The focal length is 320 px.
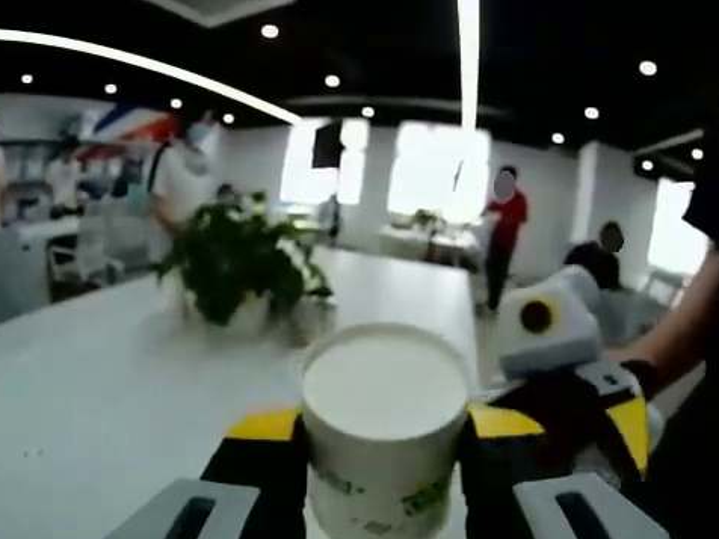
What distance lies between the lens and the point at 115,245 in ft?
5.99

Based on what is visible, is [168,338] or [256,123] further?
[256,123]

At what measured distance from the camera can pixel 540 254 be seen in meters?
4.67

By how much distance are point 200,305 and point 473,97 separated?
158.15 inches

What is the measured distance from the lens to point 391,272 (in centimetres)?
157.5

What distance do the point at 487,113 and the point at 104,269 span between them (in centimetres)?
521.6

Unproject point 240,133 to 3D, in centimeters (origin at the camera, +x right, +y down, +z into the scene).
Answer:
(-227.2, -256.8, 543.9)

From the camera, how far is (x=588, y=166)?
13.060ft

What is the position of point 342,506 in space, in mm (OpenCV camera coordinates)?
(-7, 80, 88)

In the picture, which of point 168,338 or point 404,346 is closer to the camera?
point 404,346

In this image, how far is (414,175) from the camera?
199.78 inches

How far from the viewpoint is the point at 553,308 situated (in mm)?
192

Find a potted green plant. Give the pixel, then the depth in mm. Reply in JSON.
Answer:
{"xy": [240, 264], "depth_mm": 632}

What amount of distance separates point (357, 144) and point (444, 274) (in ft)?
13.80

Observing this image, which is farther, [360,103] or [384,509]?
[360,103]

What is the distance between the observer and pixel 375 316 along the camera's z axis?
97.6cm

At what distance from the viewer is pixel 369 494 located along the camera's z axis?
0.268 feet

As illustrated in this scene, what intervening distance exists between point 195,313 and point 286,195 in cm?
484.4

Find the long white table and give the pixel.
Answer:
(56, 415)
